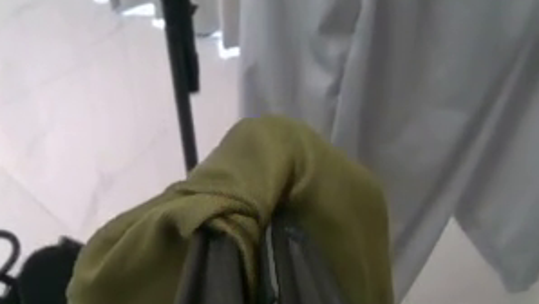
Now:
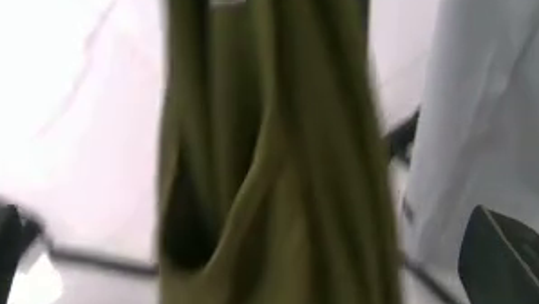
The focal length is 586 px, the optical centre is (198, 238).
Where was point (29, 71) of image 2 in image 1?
out of view
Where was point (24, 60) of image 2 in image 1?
out of view
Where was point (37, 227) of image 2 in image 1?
out of view
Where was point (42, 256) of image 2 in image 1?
out of view
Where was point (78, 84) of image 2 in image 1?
out of view
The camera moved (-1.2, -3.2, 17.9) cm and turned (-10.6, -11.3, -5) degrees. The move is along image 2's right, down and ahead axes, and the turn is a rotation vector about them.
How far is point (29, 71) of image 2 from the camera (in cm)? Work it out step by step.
Match in image 1: out of view, so can't triangulate
Depth by eye ≈ 136.4 cm
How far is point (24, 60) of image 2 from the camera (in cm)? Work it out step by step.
Match in image 1: out of view, so can't triangulate
Depth by eye ≈ 138.8 cm
